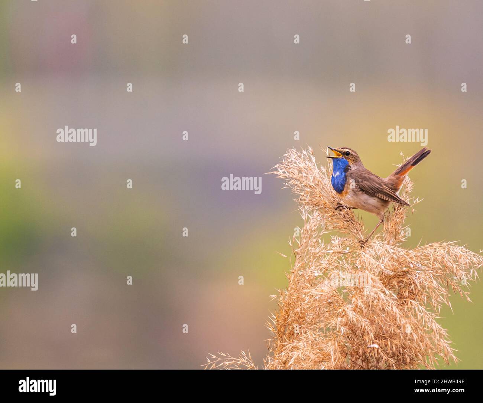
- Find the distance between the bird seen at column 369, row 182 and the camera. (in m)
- 0.686 m
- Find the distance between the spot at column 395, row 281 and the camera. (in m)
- 0.544 m
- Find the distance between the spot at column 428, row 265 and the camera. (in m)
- 0.539 m
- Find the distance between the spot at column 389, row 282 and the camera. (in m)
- 0.544 m
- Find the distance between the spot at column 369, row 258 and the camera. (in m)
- 0.535 m
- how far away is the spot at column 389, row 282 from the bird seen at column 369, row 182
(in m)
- 0.172 m
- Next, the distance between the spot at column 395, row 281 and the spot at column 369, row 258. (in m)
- 0.036 m
